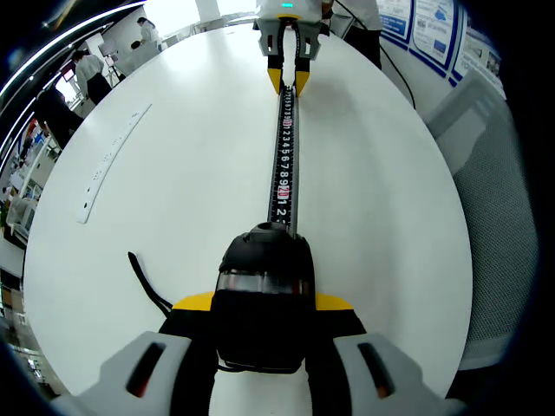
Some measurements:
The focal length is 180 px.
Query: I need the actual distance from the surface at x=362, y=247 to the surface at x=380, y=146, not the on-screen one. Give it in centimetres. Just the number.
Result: 14.0
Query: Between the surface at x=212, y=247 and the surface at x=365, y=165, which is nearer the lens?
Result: surface at x=212, y=247
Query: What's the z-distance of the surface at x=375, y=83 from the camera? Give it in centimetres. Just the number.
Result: 28.4
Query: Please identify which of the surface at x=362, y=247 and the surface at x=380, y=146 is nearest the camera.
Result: surface at x=362, y=247
